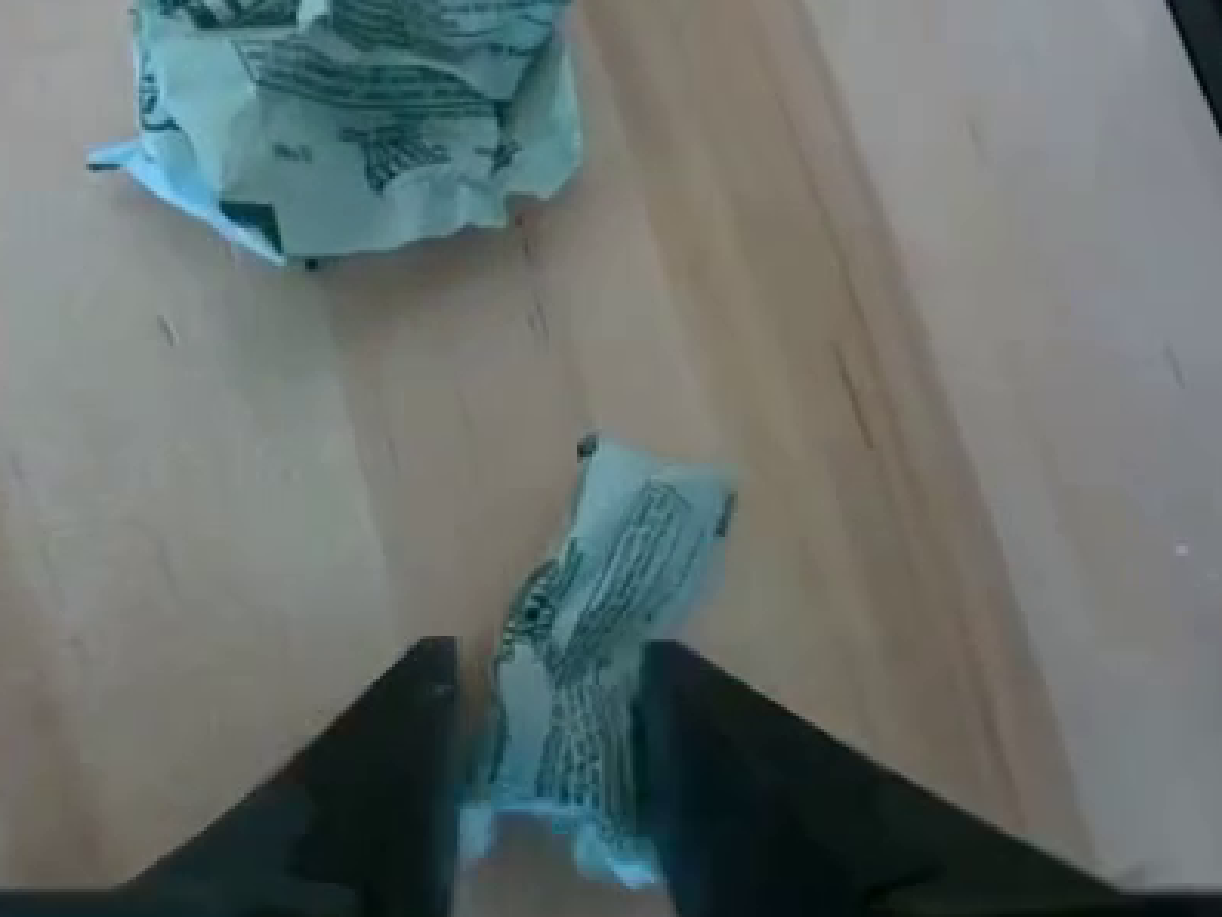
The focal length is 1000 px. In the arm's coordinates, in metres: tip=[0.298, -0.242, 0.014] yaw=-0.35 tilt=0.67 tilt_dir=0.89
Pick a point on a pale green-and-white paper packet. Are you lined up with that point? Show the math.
Pale green-and-white paper packet: pixel (353, 66)
Spot straight below the gripper: (555, 684)
Offset right in the picture ≈ -0.027 m
Offset up in the picture ≈ 0.062 m
Picture right, in the arm's axes = (cos(yaw), sin(yaw)) = (cos(-0.35), sin(-0.35)) = (0.939, -0.343)
Picture up, in the arm's axes = (-sin(yaw), cos(yaw)) = (0.343, 0.939)
Move = offset right * picture right + offset up * picture up = -0.027 * (0.939, -0.343) + 0.062 * (0.343, 0.939) = (-0.004, 0.067) m
Target = tip + move = (0.298, -0.242) + (-0.004, 0.067) = (0.294, -0.175) m
Length of the move = sqrt((-0.004)^2 + 0.067^2) = 0.067 m
Lined up (within 0.02 m)? 0.067 >= 0.02, so no
